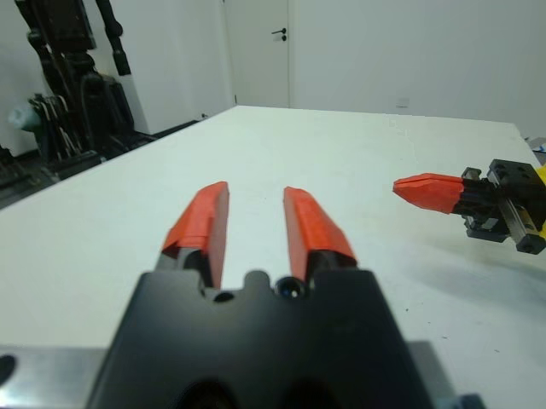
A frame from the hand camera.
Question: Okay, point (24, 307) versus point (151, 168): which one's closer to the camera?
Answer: point (24, 307)

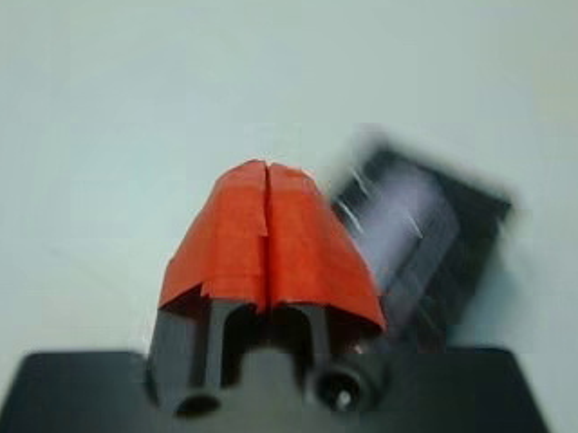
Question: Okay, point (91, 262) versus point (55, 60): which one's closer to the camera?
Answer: point (91, 262)

